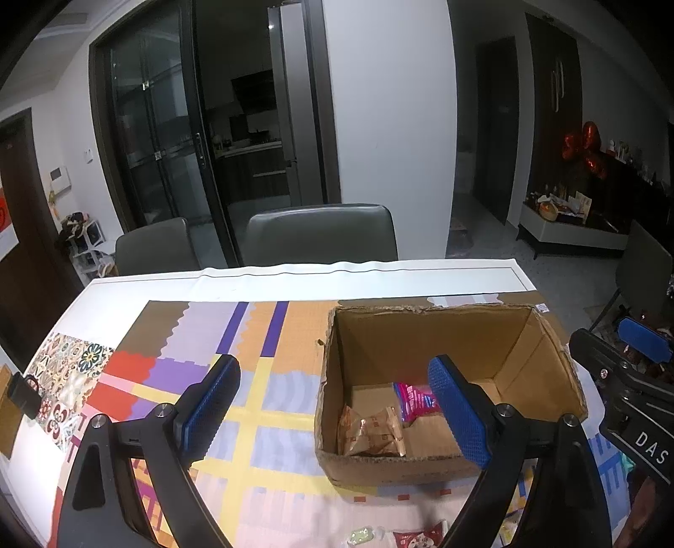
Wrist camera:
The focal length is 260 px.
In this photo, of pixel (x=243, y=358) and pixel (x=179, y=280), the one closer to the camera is pixel (x=243, y=358).
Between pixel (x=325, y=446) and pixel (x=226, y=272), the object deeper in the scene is pixel (x=226, y=272).
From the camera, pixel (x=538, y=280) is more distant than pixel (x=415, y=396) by 126.1 centimeters.
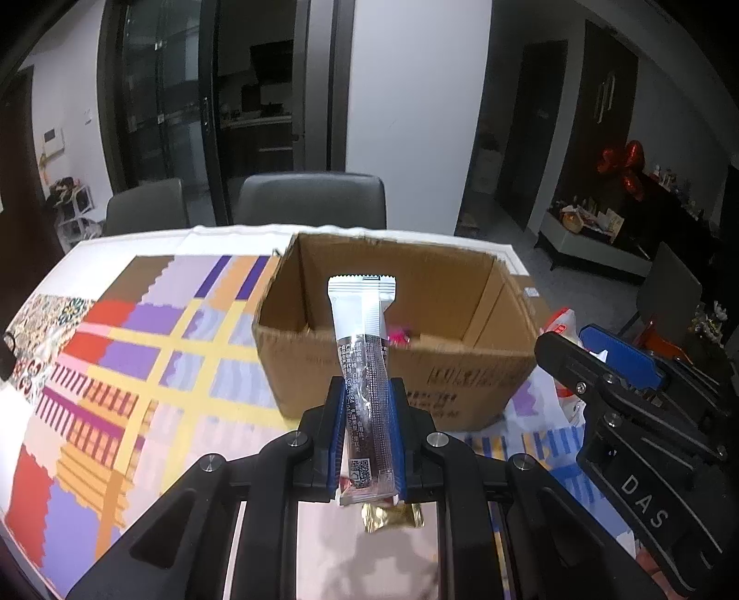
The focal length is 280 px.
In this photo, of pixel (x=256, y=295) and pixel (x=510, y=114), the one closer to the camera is pixel (x=256, y=295).
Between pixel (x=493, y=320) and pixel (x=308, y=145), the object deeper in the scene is pixel (x=308, y=145).
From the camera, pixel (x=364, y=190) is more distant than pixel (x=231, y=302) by 19.4 centimeters.
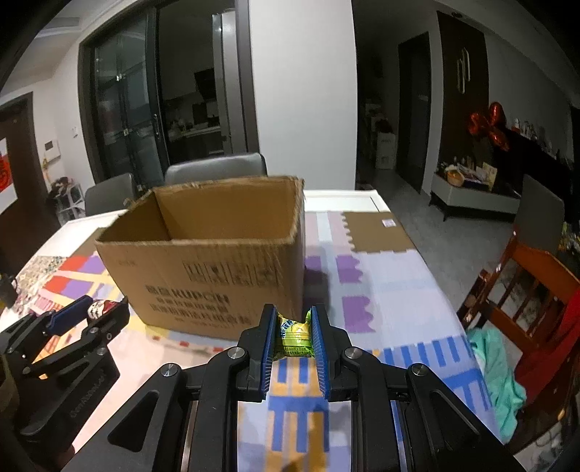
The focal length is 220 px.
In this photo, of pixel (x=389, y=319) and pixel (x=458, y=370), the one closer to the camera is pixel (x=458, y=370).
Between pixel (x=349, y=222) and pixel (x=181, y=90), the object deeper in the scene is pixel (x=181, y=90).
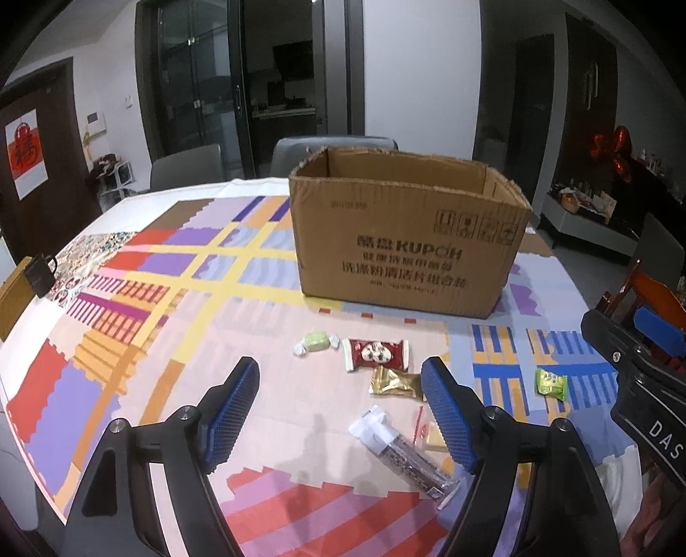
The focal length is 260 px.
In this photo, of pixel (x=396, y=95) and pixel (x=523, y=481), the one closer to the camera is pixel (x=523, y=481).
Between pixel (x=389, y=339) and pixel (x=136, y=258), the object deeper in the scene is pixel (x=136, y=258).
